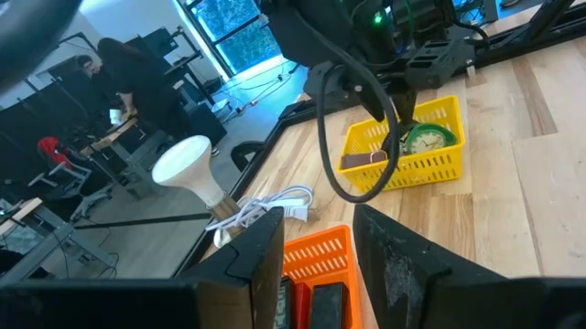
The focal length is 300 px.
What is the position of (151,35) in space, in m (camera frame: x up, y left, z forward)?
(1.712, 1.852, 3.795)

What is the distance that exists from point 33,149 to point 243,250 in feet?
14.238

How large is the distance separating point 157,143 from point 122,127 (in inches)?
17.60

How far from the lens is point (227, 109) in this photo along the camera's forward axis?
433.0 cm

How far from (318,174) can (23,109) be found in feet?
13.520

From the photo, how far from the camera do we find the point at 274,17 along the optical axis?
225 millimetres

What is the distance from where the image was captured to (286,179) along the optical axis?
559 mm

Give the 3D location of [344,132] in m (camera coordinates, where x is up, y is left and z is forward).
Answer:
(0.068, -0.097, 0.583)

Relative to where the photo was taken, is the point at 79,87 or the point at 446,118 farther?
the point at 79,87

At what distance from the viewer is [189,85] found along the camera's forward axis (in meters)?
3.936

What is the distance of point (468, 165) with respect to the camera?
14.15 inches

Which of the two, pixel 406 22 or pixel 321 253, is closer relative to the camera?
pixel 321 253

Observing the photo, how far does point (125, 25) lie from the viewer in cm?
394.1

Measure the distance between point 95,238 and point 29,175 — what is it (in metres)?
0.968

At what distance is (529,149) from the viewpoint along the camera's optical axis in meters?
0.332

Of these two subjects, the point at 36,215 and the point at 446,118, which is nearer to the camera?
the point at 446,118

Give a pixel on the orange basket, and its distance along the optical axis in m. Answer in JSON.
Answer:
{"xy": [315, 260], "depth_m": 0.332}

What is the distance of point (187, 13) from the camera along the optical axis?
14.818 ft
